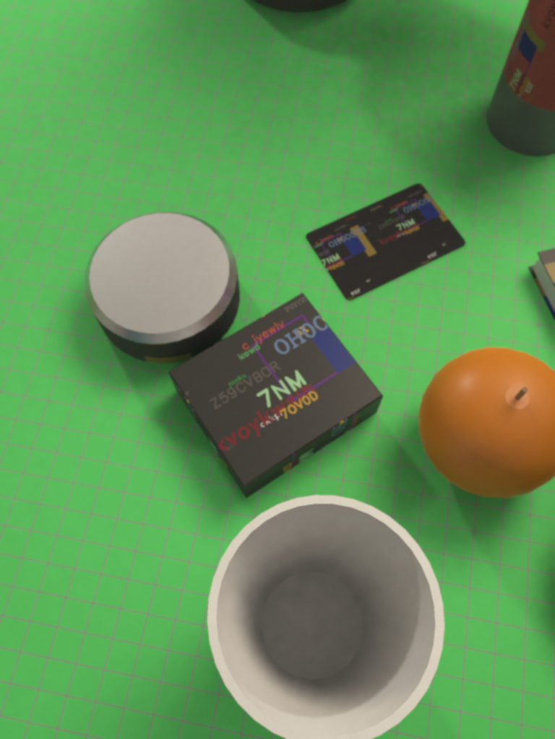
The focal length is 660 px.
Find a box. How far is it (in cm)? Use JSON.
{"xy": [275, 393], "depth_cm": 34.2}
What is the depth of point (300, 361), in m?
0.350
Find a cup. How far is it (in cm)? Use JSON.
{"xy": [325, 620], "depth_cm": 32.2}
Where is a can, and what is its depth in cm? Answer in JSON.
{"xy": [163, 286], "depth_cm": 36.0}
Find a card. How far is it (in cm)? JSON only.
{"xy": [384, 241], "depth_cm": 41.1}
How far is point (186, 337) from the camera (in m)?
0.352
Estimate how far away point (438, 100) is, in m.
0.456
